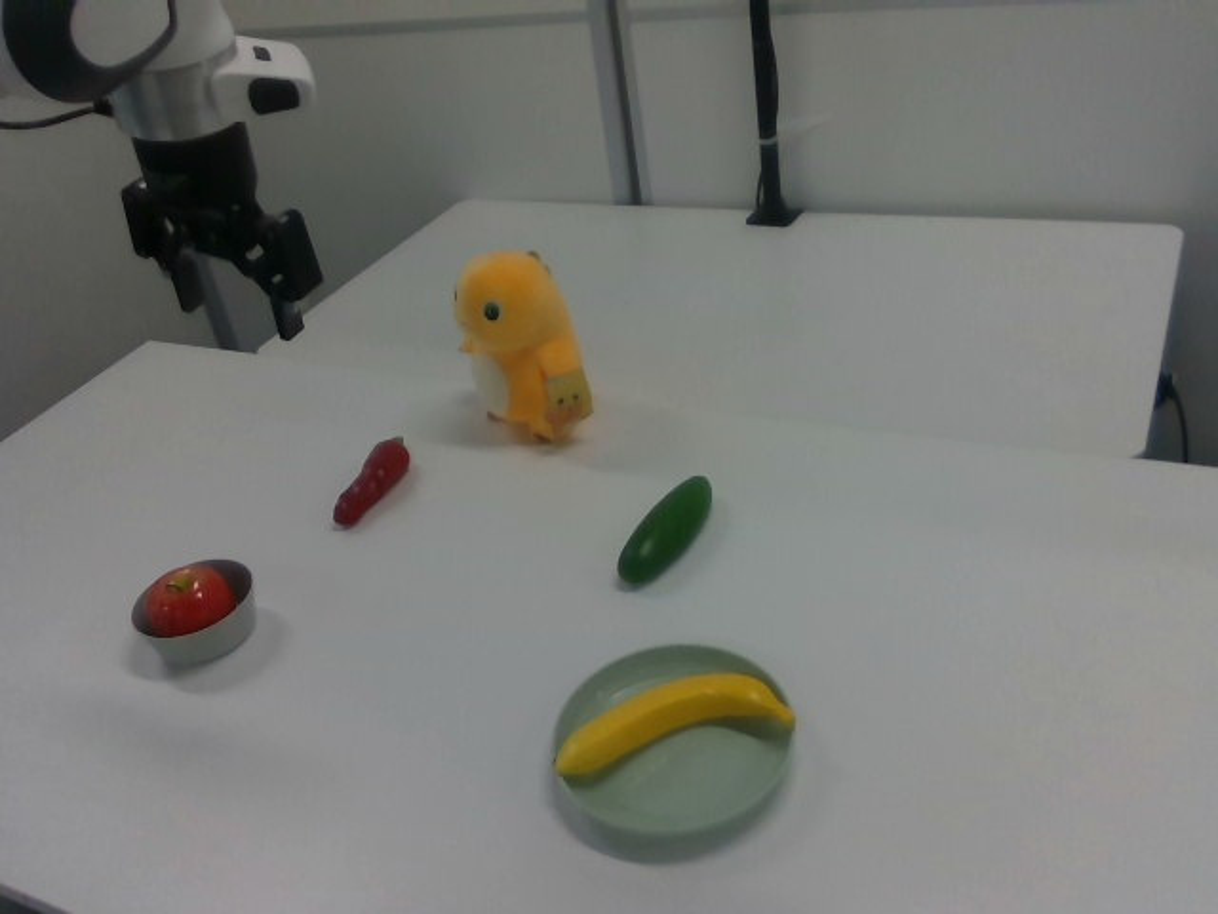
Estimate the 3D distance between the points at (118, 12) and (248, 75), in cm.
11.3
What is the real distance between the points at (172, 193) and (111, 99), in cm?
6.8
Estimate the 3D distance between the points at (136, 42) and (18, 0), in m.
0.066
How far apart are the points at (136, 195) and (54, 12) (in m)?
0.237
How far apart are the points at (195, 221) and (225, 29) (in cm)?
14.6
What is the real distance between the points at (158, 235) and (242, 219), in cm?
11.6
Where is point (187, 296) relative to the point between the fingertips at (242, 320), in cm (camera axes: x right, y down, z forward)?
-4.3, -1.9, 0.0
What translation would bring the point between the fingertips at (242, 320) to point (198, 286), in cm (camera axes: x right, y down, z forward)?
-3.7, -2.8, 0.9
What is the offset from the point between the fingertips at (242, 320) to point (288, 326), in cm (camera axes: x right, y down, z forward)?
4.4, 0.8, -3.0
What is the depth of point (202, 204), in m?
0.785
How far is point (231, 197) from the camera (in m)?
0.793
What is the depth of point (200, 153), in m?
0.763
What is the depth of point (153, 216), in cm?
85.3
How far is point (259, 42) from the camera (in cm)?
78.6
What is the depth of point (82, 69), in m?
0.635
